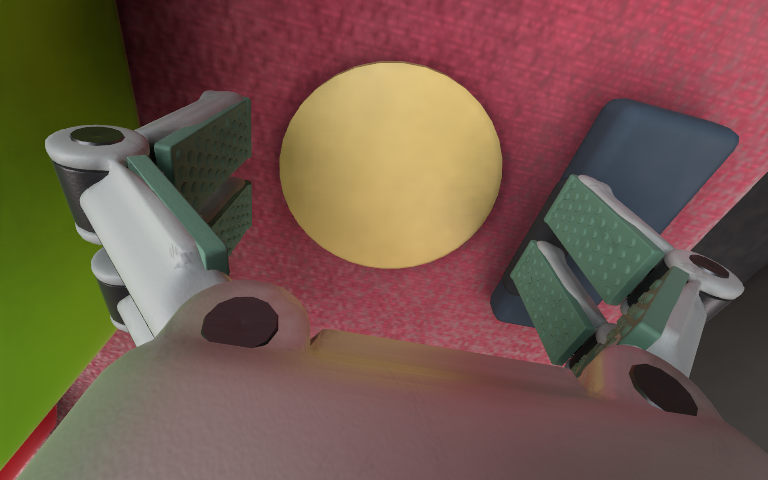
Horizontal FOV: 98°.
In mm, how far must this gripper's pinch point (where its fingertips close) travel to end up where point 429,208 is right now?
32

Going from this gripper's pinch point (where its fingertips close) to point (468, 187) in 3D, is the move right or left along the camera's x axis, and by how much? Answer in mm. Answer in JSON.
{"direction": "right", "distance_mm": 31}

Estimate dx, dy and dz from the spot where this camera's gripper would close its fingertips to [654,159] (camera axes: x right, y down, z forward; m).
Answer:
(0.097, -0.015, -0.001)

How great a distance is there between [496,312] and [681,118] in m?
0.115

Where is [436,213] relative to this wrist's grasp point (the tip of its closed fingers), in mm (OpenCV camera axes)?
(18, 3, 30)

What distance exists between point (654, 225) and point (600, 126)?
0.052 meters

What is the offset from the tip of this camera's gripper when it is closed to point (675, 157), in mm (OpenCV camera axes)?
(104, -16, -2)

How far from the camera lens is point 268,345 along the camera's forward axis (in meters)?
0.037

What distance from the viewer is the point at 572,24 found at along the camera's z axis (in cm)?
11.9

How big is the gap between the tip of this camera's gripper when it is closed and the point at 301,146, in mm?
49

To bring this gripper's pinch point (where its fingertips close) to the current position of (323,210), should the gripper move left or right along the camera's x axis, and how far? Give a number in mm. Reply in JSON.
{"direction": "left", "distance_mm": 35}

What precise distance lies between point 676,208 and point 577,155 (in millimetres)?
46

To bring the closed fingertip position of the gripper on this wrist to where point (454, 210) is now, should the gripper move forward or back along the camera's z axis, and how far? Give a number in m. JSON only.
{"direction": "forward", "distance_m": 0.029}

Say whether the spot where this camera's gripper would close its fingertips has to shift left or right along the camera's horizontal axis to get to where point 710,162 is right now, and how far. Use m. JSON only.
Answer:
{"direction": "right", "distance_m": 0.118}

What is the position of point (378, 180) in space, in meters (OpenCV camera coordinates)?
(-0.002, -0.027, 0.148)

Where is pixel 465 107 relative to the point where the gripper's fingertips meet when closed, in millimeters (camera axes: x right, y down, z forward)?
(25, -36, 1)

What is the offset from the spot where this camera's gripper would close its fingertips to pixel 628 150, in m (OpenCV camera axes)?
(0.085, -0.018, -0.003)

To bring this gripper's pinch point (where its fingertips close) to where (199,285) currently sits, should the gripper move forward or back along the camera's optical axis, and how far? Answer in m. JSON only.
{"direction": "back", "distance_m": 0.079}

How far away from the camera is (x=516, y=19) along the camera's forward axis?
118mm

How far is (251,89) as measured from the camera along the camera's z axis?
0.438ft
